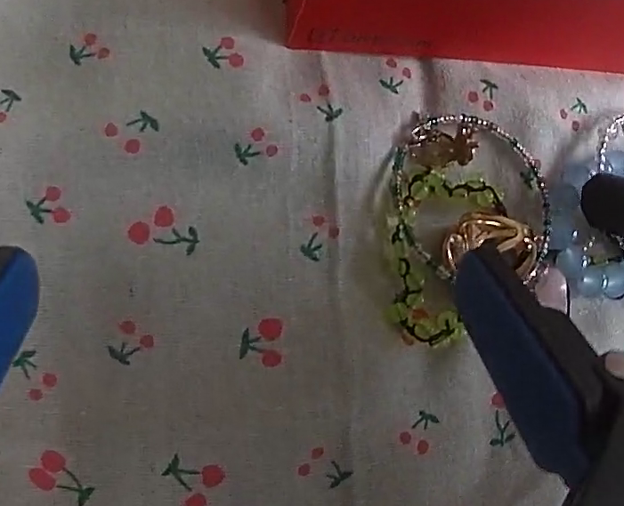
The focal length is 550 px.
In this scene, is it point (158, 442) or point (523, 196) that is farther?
point (523, 196)

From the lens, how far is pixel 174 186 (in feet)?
0.48

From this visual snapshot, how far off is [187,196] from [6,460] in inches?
3.58

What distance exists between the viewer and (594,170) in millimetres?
182

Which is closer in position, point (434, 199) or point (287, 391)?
point (287, 391)

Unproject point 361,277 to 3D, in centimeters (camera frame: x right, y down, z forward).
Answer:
(1.4, 0.7, 15.6)

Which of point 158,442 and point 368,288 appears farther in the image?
point 368,288

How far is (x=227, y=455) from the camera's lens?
5.42 inches

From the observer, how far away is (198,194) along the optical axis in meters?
0.15

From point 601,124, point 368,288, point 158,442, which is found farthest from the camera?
point 601,124

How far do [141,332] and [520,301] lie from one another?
9.4 cm

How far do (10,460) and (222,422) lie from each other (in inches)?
2.31

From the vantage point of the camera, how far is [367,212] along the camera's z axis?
0.524ft

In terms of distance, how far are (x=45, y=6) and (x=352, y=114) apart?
9.9cm

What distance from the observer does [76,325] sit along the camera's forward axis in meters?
0.14

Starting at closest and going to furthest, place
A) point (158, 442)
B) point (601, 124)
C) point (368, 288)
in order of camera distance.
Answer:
point (158, 442) → point (368, 288) → point (601, 124)

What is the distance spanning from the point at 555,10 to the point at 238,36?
0.10m

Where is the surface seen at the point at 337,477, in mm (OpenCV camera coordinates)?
(8, 63, 143)

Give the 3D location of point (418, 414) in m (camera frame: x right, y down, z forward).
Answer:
(0.031, 0.048, 0.152)

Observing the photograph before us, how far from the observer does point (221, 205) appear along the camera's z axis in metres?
0.15

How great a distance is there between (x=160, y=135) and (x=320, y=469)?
0.10 m

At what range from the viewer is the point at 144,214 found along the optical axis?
5.62 inches

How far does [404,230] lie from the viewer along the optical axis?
0.525ft
